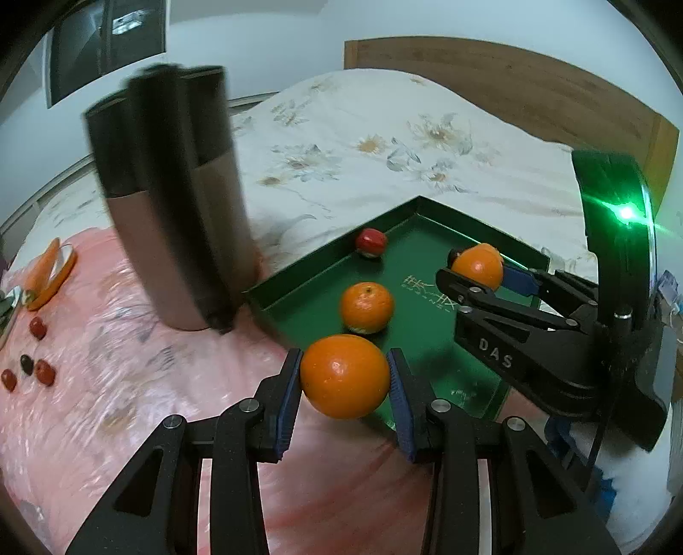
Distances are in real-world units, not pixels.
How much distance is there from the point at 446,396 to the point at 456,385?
0.046ft

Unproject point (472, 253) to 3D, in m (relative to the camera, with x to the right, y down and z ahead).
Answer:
(0.094, -0.025, 0.172)

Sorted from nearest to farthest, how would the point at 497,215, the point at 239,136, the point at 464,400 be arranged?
the point at 464,400
the point at 497,215
the point at 239,136

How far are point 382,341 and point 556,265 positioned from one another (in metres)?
0.30

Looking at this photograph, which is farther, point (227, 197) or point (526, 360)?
point (227, 197)

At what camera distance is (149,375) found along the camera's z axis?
18.2 centimetres

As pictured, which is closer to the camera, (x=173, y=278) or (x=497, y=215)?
(x=173, y=278)

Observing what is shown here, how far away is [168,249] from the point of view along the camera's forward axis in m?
0.17

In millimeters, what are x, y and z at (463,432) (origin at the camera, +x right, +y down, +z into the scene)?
(35, 42, 62)

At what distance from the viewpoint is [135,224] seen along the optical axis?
0.15 meters

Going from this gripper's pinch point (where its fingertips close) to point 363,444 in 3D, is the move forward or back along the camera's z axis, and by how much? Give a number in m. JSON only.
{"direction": "forward", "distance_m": 0.021}

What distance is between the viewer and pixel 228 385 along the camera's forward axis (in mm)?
184

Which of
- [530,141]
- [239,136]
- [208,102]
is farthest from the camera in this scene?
[239,136]

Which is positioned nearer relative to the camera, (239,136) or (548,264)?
(548,264)

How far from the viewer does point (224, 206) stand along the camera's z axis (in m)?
0.20

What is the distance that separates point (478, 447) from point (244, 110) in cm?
216.2

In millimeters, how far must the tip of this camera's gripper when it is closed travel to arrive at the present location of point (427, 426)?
66

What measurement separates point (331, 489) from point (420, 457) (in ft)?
0.33

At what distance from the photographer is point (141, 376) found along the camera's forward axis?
0.585 ft

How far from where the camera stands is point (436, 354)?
0.21 meters

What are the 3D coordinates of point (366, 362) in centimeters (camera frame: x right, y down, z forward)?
(0.9, 2.8, 9.7)

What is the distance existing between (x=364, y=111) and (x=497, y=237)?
22.12 inches

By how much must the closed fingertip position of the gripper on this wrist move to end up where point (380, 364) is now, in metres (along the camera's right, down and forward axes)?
(0.015, -0.004, -0.030)

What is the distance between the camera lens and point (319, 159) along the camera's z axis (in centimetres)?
54.0

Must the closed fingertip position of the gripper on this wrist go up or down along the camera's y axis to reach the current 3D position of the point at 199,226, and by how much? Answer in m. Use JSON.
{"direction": "up", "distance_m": 0.083}

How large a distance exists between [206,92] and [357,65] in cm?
170.9

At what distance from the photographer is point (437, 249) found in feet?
1.06
